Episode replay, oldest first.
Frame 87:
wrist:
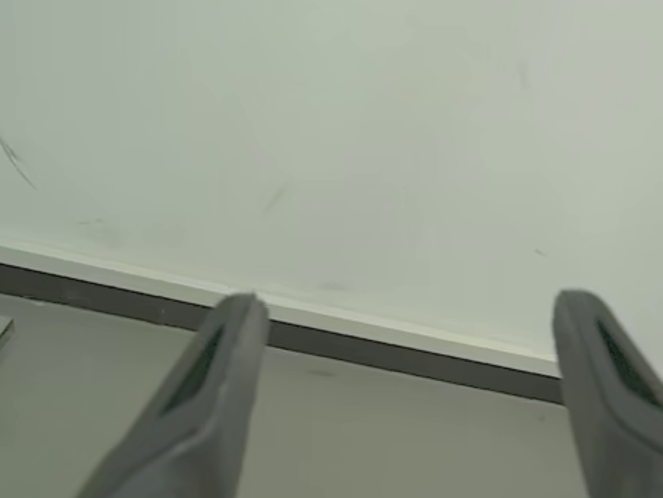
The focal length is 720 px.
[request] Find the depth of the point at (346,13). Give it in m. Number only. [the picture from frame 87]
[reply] 0.646
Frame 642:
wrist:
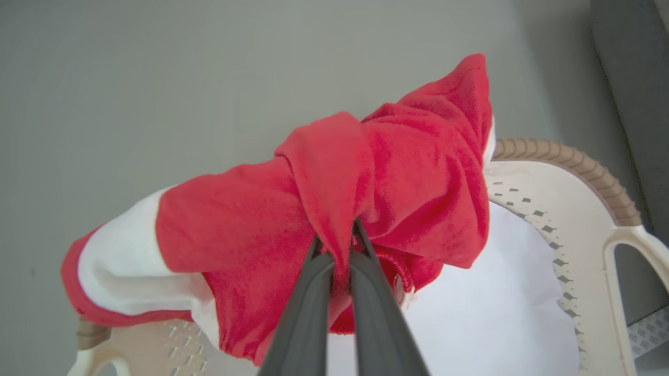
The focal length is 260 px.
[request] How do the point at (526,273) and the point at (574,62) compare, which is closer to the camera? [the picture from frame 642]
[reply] point at (526,273)
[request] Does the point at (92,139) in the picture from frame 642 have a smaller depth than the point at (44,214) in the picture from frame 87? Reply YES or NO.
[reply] YES
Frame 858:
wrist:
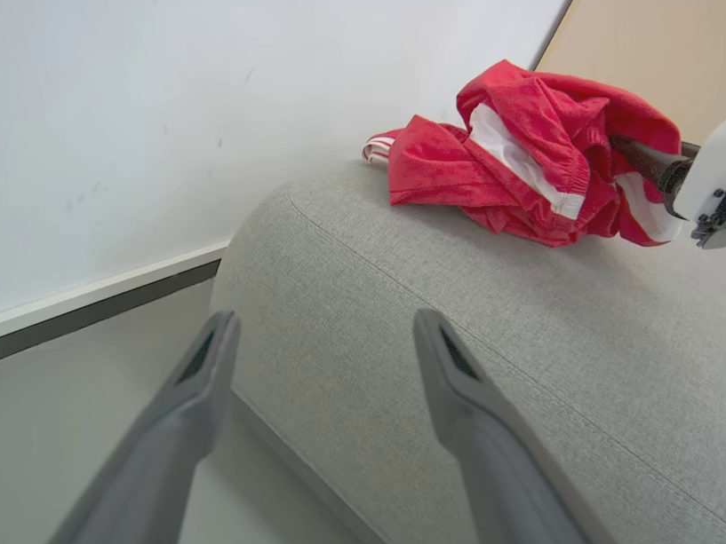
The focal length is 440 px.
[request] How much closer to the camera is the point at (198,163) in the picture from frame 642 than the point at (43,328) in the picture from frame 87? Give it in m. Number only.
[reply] 0.547
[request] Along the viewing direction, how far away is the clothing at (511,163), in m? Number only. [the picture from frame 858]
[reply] 0.379
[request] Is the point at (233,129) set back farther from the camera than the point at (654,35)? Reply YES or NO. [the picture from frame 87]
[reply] YES
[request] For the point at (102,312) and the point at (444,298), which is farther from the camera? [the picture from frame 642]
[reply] point at (444,298)
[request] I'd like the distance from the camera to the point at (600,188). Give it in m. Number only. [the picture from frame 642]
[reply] 0.143
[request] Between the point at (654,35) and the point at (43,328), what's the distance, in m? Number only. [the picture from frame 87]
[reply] 0.700
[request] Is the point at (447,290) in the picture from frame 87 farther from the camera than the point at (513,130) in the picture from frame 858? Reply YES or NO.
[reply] YES
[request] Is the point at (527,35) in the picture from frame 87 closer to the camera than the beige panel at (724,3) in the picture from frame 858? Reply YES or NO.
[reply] YES
